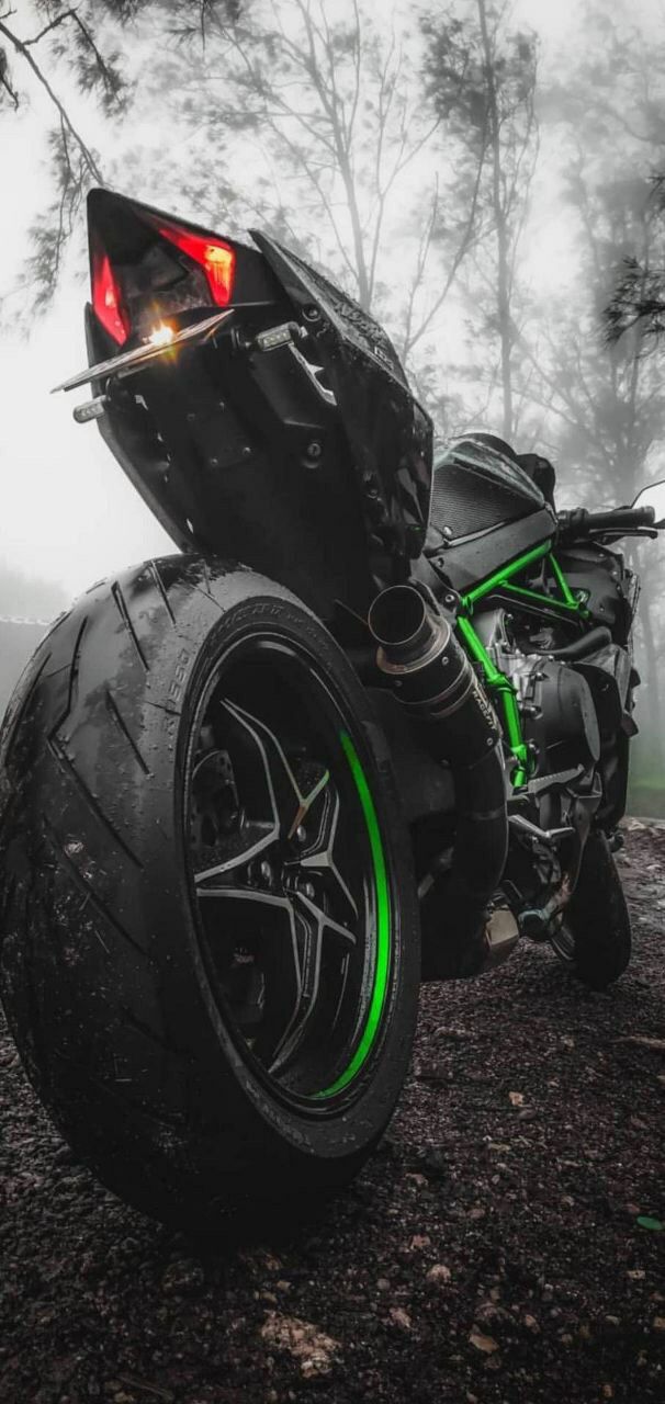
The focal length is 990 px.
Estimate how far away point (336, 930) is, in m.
1.033
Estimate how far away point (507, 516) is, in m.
1.561
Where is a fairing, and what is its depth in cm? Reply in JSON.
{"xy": [260, 410], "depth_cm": 97.5}
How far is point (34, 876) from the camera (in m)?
0.731
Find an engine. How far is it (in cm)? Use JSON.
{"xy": [550, 763], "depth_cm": 142.5}
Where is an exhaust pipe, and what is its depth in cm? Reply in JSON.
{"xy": [471, 768], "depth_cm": 112.4}
